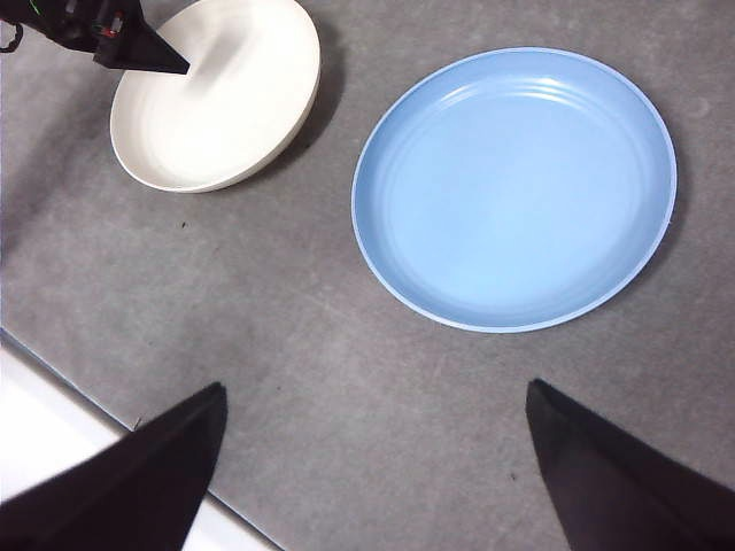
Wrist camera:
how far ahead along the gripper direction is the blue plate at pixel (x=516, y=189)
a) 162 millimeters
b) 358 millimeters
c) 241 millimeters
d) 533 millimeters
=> c
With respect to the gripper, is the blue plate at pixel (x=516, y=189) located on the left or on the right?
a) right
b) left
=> a
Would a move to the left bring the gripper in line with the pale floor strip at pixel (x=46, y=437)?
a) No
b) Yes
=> b
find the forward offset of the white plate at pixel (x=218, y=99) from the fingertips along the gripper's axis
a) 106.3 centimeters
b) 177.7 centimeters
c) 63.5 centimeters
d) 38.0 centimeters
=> d
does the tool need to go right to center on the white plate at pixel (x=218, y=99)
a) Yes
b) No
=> b
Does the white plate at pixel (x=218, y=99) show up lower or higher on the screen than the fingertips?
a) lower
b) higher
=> b
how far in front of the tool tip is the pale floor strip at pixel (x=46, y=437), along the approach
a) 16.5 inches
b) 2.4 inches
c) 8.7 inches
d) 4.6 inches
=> c
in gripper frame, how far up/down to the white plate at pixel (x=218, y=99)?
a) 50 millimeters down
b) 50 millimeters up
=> b
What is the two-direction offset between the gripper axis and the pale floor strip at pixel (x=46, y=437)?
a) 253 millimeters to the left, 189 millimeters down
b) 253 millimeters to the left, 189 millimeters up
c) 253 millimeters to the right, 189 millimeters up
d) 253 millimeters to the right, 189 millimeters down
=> a
